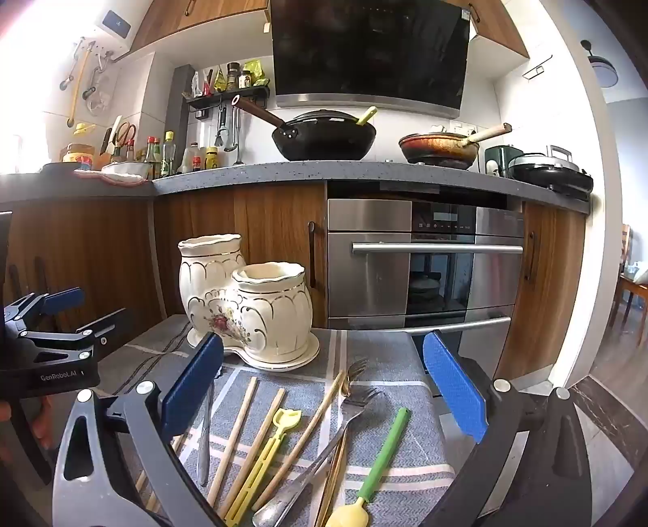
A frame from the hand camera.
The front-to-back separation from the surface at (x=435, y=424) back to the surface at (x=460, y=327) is 16.0 inches.
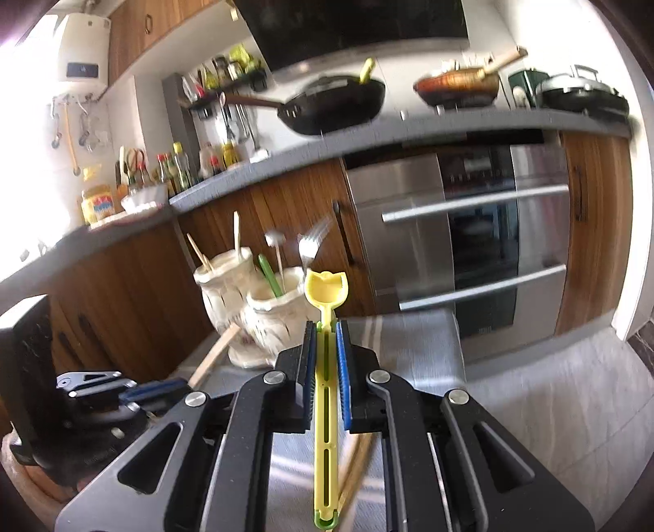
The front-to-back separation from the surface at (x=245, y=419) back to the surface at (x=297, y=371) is 1.1 inches.
